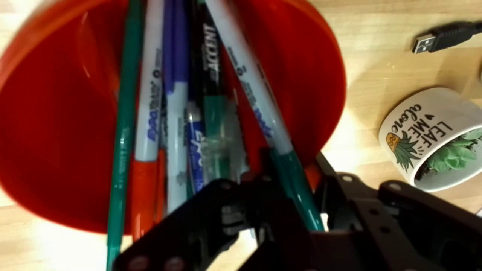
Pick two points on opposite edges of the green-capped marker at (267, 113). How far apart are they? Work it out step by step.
True span: about 1.2 cm
Edge pixels: (256, 118), (279, 109)
Span in pixels = sqrt((279 - 256)^2 + (118 - 109)^2) = 25 px
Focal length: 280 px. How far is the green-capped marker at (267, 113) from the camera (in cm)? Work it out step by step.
Distance = focal length * true span / span in pixels = 280 * 1.2 / 25 = 13.4 cm
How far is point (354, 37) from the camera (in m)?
0.192
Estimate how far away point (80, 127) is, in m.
0.159
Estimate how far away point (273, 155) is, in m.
0.137
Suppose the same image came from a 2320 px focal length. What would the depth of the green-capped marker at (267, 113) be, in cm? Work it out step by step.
Distance = focal length * true span / span in pixels = 2320 * 1.2 / 25 = 111.4 cm
